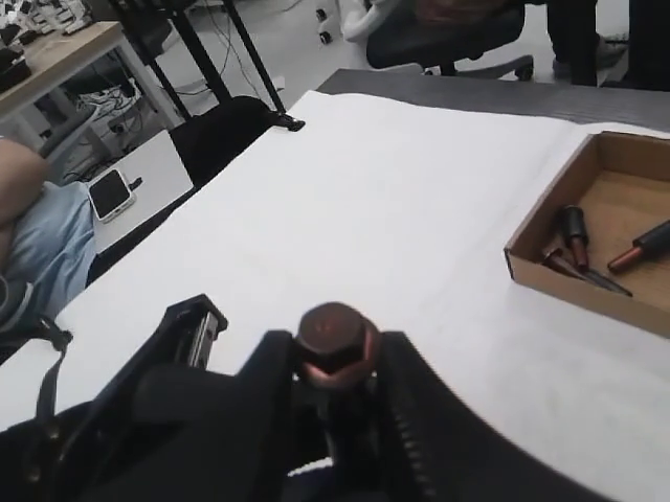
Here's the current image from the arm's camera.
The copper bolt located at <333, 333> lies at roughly 0.113 m from the camera.
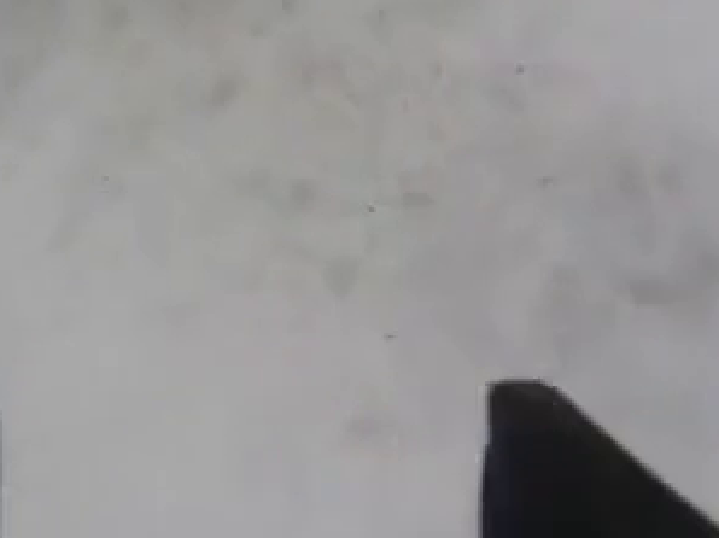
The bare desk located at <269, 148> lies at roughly 0.346 m from the camera.
